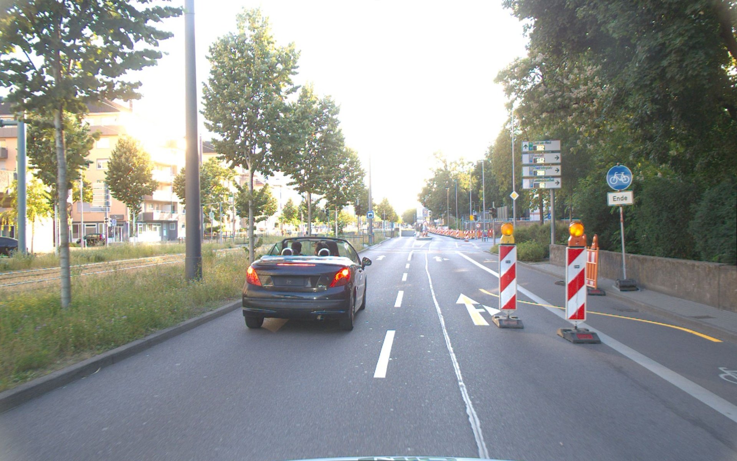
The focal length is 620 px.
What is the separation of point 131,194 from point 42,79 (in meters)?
31.5

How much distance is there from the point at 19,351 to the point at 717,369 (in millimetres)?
7412

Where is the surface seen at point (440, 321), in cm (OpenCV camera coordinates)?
(111, 151, 1036)

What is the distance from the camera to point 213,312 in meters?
10.3

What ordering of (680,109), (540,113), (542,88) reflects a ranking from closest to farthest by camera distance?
(680,109) → (542,88) → (540,113)

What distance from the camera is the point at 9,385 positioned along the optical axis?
542 centimetres

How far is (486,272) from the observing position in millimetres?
21824

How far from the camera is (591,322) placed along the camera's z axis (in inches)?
411

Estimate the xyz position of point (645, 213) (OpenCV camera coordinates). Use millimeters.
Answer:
(8233, -388, 18835)

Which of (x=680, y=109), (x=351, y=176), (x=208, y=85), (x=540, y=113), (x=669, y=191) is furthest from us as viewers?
(x=351, y=176)

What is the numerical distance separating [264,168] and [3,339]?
1203 centimetres

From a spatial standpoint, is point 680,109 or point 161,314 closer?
point 161,314

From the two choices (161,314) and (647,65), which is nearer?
(161,314)

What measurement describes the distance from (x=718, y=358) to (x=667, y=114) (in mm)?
10006

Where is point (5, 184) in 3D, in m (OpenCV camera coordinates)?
(-31.90, -3.48, 53.51)

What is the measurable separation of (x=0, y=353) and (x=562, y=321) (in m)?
8.39

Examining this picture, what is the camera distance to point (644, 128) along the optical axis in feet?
57.2

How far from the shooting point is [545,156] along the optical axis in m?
29.5

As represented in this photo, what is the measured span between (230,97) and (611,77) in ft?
32.9

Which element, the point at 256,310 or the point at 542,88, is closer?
the point at 256,310

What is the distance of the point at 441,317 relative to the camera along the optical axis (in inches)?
429

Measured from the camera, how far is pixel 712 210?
552 inches

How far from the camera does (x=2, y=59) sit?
8.11m
